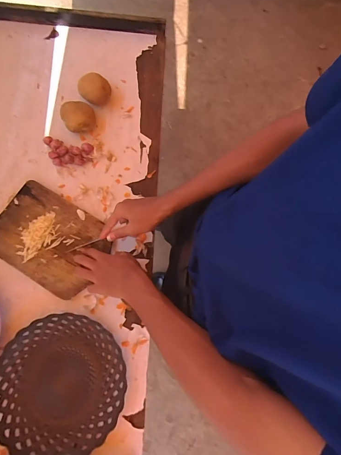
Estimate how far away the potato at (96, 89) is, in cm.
69.2
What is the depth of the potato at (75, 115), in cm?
67.4
